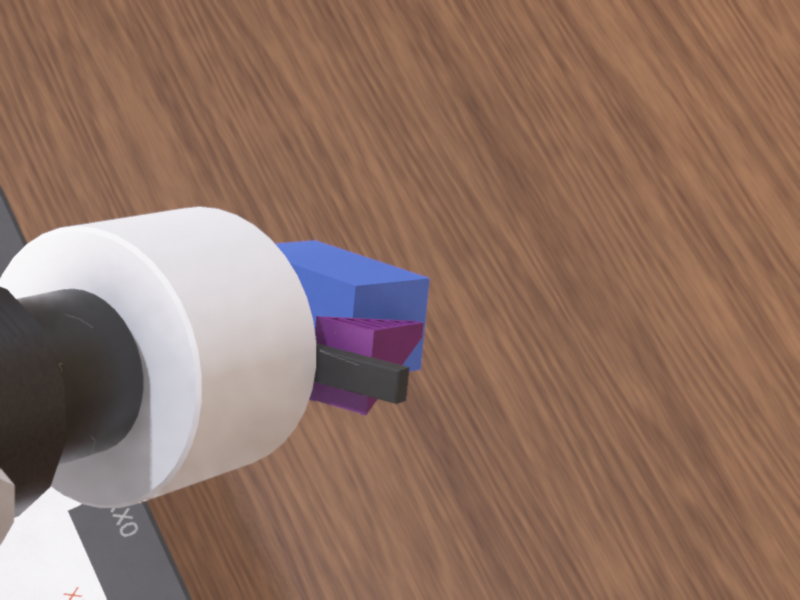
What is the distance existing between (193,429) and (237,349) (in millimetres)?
25

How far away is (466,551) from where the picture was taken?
1413 mm

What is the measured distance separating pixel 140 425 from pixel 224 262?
5.0cm

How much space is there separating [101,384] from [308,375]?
0.071 metres

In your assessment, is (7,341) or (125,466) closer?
(7,341)

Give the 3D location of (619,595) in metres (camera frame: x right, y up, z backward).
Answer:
(0.164, -0.221, -1.400)

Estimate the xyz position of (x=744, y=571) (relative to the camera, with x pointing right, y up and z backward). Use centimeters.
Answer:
(25.9, -20.4, -140.9)

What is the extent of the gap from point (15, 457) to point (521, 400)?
1.042 m

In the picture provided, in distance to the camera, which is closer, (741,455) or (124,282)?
(124,282)

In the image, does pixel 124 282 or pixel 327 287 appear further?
pixel 327 287

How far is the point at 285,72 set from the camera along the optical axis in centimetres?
158.6

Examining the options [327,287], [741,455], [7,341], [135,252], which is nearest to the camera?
[7,341]

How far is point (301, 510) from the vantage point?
4.673 ft

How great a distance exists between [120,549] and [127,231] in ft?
0.863

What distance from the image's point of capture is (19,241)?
31.02 inches

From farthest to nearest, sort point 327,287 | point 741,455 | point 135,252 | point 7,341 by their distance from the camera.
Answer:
point 741,455 → point 327,287 → point 135,252 → point 7,341

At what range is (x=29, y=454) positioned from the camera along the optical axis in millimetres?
444

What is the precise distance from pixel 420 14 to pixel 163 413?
1.156 meters

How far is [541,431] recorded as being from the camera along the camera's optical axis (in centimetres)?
145.4

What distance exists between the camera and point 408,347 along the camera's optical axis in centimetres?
56.8

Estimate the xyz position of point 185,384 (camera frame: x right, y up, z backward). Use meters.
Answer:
(-0.056, -0.022, -0.487)

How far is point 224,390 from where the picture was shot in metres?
0.494

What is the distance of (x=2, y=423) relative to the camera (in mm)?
435
